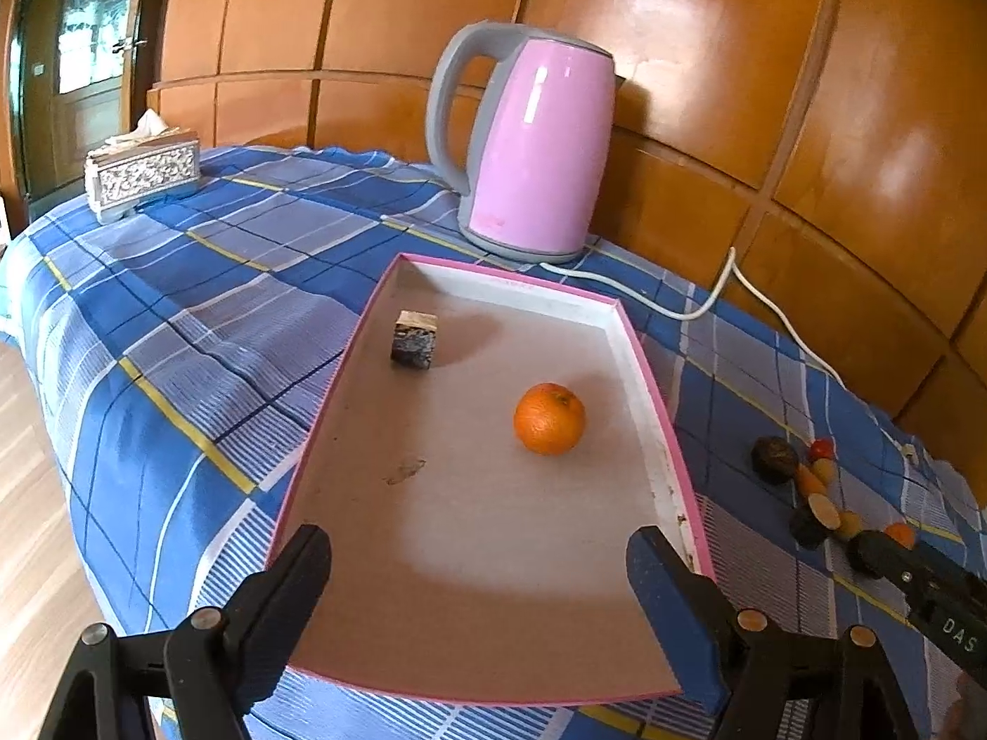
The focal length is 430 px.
For a robot that picked up the small dark cube at 415,339, which way would it carry it to reach the shallow pink-rimmed tray at 657,414, left or right in the frame?
(A) left
(B) right
(B)
If the pink kettle were picked up and set down at the tissue box at 144,171, which way would it have moved across the image: left or right?
(A) left
(B) right
(A)
If the robot picked up the tissue box at 144,171 and carried it to the shallow pink-rimmed tray at 657,414, would that object end up farther from the camera or closer to it than where it started?
(A) farther
(B) closer
(B)
When the tissue box at 144,171 is the comparison point, does the small dark cube at 415,339 sit closer to the camera or farther from it?
(A) closer
(B) farther
(A)
Is a finger opening of 0.05 m too small for the small dark cube at 415,339?
(A) Yes
(B) No
(B)
Against the tissue box at 144,171, is the shallow pink-rimmed tray at 657,414 down or up in the picture?
(A) down
(B) up
(A)
If the robot picked up the small dark cube at 415,339, which way would it have to carry it in the image to reach the pink kettle, down or up?
(A) down
(B) up
(B)
